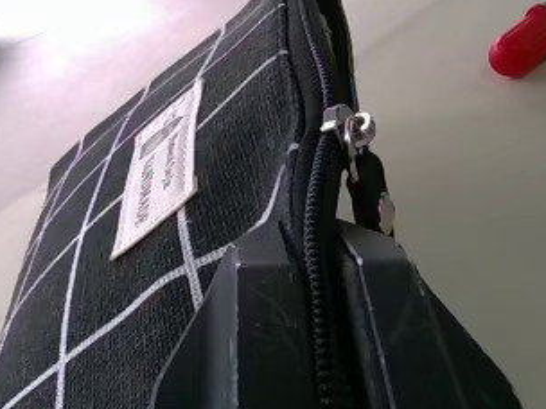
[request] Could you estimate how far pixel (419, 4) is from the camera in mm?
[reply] About 358 millimeters
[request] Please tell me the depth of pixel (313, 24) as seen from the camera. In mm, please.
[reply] About 164 millimeters
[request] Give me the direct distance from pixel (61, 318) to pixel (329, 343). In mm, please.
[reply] About 95 millimeters
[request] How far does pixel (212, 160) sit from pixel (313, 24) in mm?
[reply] About 41 millimeters
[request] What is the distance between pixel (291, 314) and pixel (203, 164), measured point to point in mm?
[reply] About 87 millimeters
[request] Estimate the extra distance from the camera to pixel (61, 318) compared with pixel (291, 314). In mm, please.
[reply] About 83 millimeters
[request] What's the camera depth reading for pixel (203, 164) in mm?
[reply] About 152 millimeters
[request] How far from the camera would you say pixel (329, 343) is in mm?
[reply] About 73 millimeters
